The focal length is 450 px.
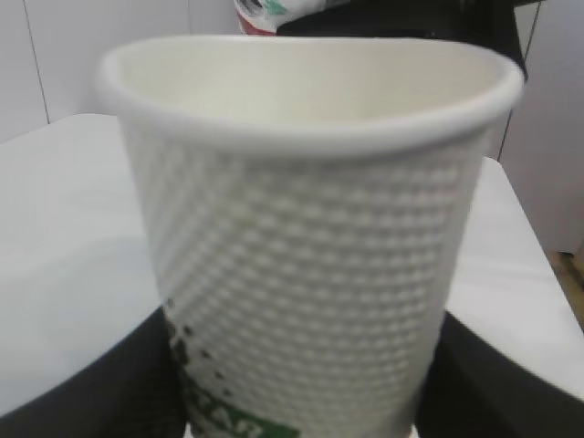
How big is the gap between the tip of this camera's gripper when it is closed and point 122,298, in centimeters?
21.7

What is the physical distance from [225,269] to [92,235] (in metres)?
0.34

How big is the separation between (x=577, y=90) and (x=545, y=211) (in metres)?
0.43

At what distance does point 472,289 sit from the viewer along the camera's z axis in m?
0.33

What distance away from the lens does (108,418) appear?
0.215ft

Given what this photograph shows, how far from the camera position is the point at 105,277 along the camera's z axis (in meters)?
0.32

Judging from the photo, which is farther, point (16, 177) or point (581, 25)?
point (581, 25)

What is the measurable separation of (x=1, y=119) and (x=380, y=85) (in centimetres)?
57.8

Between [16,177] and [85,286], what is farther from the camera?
[16,177]

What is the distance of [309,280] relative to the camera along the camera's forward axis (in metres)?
0.06

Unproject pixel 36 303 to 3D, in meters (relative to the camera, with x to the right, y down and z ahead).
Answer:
(-0.166, 0.064, 0.293)

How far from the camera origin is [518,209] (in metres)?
0.45

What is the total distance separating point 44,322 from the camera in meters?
0.28

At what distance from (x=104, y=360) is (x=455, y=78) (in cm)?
9.6

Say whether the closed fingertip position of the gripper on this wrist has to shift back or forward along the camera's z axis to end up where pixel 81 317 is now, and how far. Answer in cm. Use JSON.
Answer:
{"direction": "forward", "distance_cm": 16.3}

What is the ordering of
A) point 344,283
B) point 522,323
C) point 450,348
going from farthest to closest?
point 522,323 → point 450,348 → point 344,283

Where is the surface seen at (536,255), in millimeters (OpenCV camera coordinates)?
(202, 42, 375)

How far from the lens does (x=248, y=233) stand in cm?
6.0

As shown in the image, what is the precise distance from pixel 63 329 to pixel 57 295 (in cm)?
3.7

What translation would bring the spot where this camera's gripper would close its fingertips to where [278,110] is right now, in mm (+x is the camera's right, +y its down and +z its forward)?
(-6, -59, 9)

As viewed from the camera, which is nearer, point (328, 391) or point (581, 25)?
point (328, 391)

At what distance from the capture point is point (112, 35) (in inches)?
28.56

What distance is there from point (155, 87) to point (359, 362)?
0.07 metres

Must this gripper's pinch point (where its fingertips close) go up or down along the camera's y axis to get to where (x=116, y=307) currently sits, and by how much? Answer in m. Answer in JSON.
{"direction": "down", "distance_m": 0.035}

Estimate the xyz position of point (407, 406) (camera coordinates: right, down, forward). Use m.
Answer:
(0.024, 0.042, 0.093)

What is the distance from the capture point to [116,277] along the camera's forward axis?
12.69 inches

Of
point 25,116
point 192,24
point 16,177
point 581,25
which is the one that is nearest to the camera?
point 16,177
